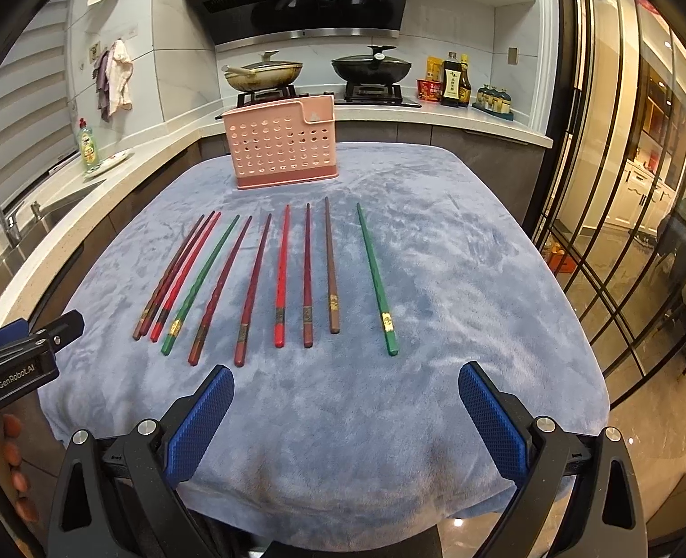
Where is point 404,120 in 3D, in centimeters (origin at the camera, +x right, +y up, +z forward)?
(19.9, 51.9, 79.2)

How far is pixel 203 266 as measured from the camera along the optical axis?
30.1 centimetres

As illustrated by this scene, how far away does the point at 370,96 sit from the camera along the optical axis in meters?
0.944

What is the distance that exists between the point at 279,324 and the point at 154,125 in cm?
100.9

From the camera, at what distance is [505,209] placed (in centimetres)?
38.7

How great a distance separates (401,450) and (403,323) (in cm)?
10.9

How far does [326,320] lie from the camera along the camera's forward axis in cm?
24.1

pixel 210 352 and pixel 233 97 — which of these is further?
pixel 233 97

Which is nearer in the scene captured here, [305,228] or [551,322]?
[551,322]

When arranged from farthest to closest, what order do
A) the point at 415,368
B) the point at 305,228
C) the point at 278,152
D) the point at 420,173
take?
the point at 420,173 > the point at 278,152 > the point at 305,228 > the point at 415,368

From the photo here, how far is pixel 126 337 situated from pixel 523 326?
16.03 inches

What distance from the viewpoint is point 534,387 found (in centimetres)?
17.6

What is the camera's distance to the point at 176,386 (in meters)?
0.193

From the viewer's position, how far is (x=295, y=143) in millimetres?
418

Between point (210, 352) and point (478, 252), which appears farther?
point (478, 252)

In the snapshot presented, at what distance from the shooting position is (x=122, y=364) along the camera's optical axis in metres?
0.205

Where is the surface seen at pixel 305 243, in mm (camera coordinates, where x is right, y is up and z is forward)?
(-44, 42, 327)

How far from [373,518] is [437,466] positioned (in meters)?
0.054

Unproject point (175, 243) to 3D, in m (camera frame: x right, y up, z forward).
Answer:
(-0.245, 0.053, 0.351)

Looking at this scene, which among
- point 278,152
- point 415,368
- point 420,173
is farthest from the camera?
point 420,173

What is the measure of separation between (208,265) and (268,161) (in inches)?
9.03

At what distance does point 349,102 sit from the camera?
0.847m

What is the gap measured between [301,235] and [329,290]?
0.353 feet
